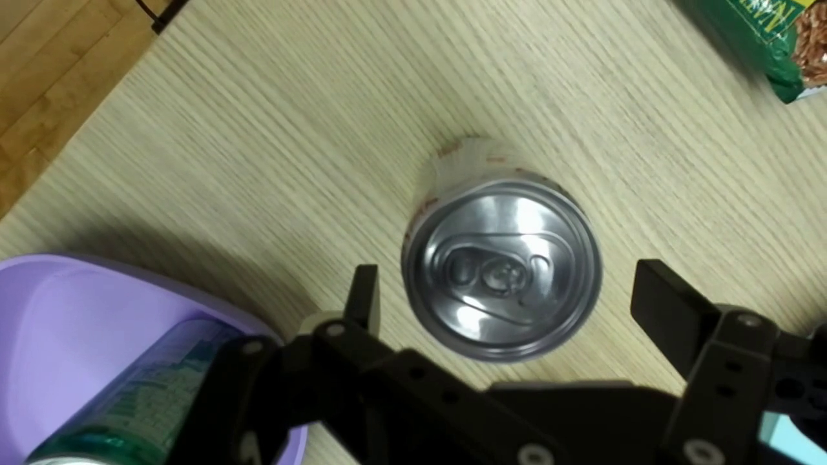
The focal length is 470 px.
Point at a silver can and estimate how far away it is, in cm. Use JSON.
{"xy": [504, 265], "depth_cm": 13.0}
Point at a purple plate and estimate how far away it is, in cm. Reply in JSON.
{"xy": [90, 307], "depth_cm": 25.2}
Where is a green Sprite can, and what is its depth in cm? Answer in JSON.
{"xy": [121, 430], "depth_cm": 15.9}
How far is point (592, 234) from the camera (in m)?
0.128
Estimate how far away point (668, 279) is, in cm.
13.8
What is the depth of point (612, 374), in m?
0.253
